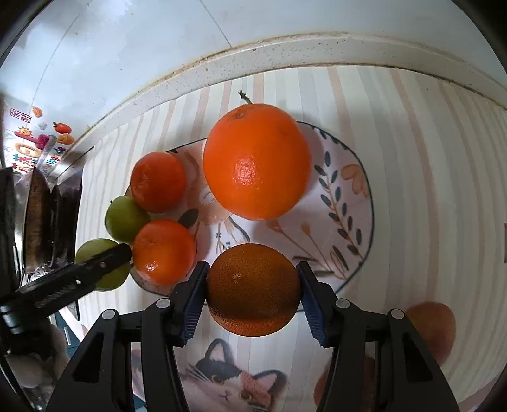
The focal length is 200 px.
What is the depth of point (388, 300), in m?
0.130
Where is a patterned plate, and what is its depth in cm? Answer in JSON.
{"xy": [328, 230], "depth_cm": 15.1}
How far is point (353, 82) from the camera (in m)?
0.167
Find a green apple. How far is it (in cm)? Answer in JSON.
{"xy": [111, 280], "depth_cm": 13.8}
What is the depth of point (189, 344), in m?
0.189
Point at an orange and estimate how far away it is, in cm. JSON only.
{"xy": [257, 159], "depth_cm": 10.7}
